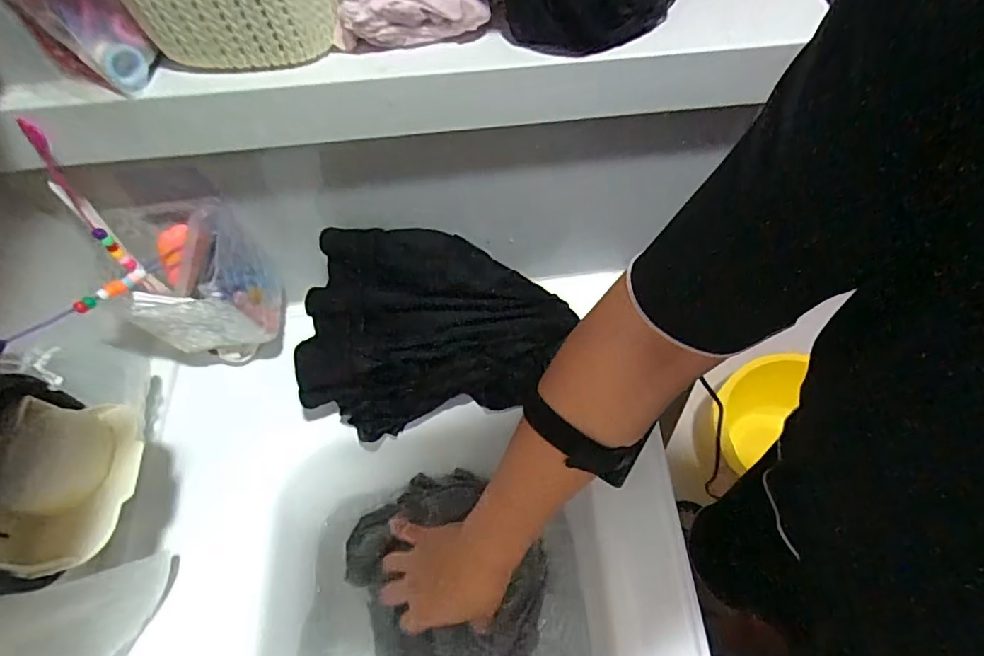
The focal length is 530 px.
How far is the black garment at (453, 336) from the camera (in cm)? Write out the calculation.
Endpoints: (308, 315), (578, 315)
Real size ≈ 24.1 cm
Size in pixels = 578 - 308 = 270 px
Distance = focal length · real size / size in pixels = 530 · 24.1 / 270 = 47.3 cm
